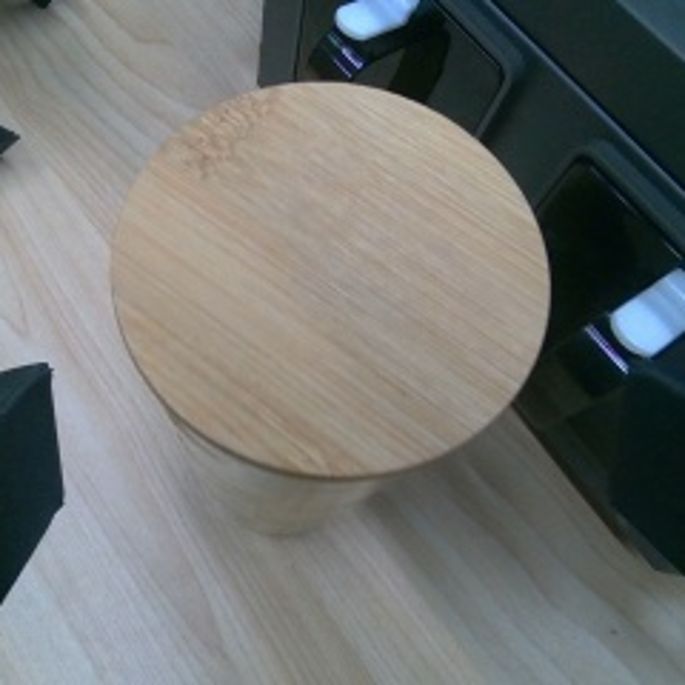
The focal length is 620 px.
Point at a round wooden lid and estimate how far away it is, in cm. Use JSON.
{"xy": [332, 278], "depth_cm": 9.3}
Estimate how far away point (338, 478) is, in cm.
8.3
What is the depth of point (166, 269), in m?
0.092
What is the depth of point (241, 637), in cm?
21.8
